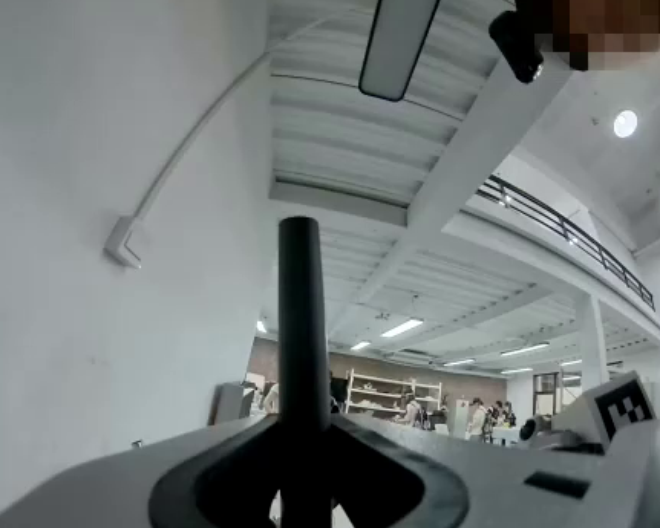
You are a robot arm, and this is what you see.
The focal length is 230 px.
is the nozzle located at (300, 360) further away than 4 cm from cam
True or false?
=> true
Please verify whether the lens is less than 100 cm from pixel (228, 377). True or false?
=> false
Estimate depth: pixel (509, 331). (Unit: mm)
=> 3889
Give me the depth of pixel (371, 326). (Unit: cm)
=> 447.2
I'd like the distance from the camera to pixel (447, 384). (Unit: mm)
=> 5782
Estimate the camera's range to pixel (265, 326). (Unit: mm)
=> 4907
